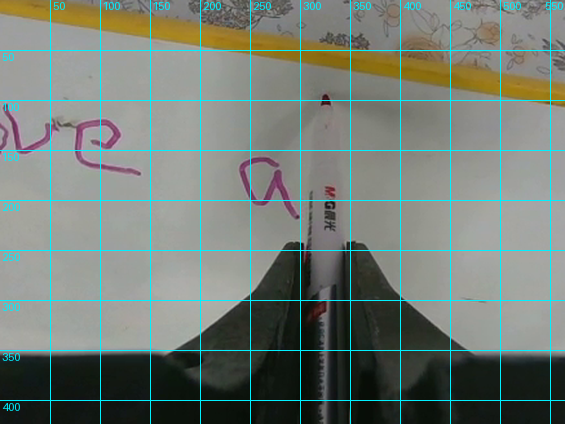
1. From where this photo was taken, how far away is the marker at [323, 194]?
0.149 m.
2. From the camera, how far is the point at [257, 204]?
0.226 m.
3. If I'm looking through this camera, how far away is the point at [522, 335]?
0.250 m.
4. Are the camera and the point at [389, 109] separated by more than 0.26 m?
No.
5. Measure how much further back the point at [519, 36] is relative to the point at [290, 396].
0.308 m.
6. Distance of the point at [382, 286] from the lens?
0.109 m.
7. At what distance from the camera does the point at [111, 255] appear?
0.265 m.
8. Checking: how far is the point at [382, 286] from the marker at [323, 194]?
0.045 m.
